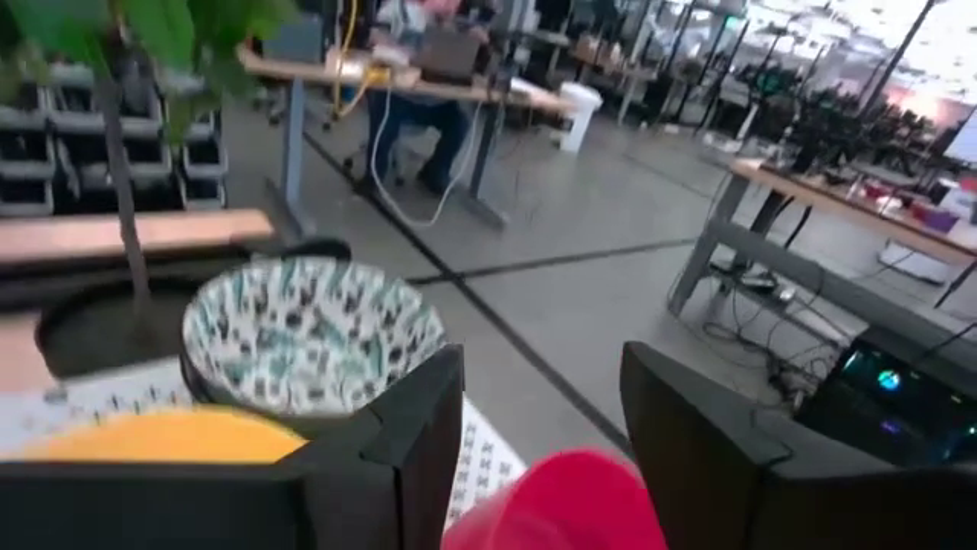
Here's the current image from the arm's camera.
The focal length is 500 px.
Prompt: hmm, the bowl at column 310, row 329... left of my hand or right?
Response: left

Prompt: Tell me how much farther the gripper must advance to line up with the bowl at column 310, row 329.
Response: 15.9 cm

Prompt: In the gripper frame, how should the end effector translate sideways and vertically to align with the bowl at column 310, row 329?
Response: left by 11.5 cm, down by 7.1 cm

